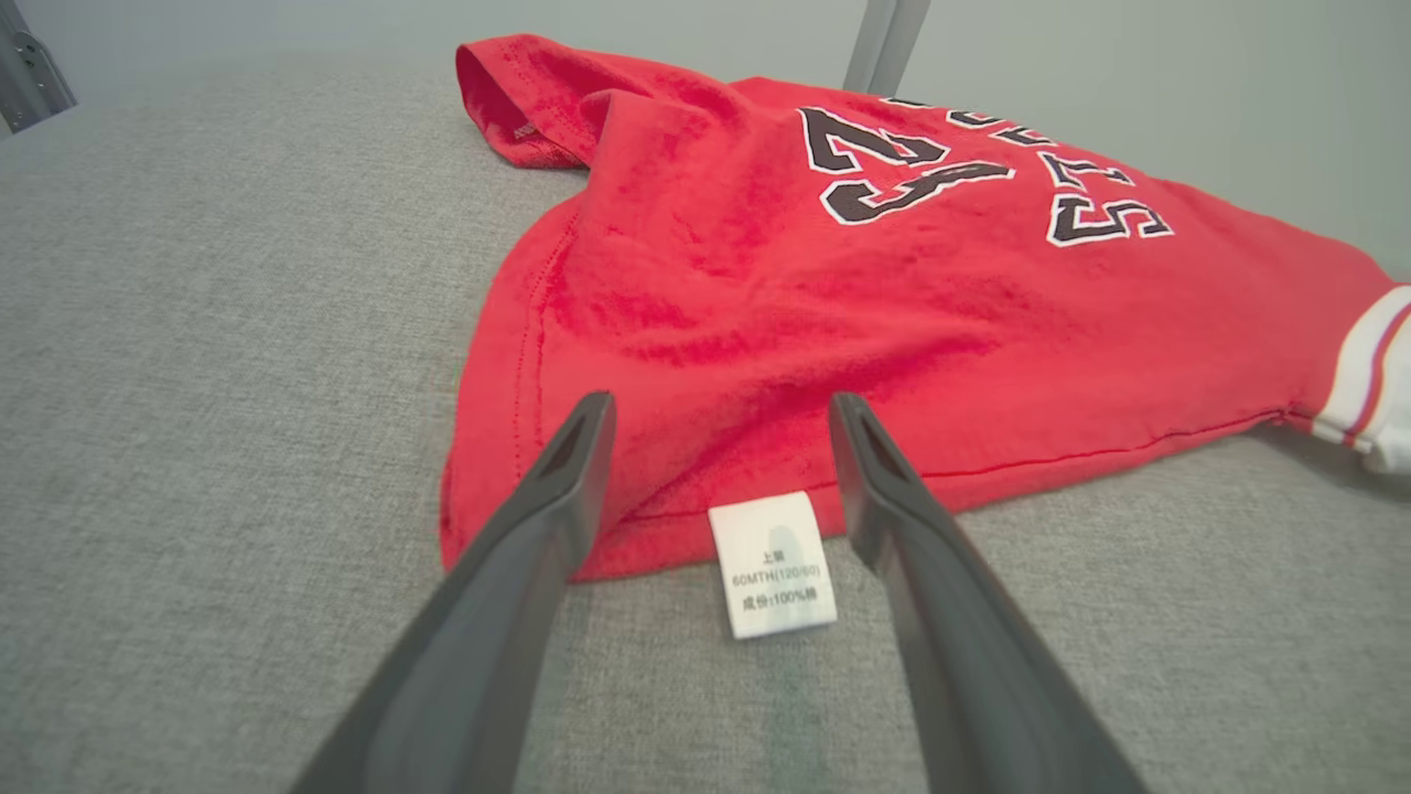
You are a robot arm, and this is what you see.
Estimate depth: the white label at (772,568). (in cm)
Depth: 12.6 cm.

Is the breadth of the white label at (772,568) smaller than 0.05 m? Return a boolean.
true

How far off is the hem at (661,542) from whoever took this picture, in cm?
13.2 cm from the camera.

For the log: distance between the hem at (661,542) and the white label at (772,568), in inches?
Somewhere around 1.1 in.

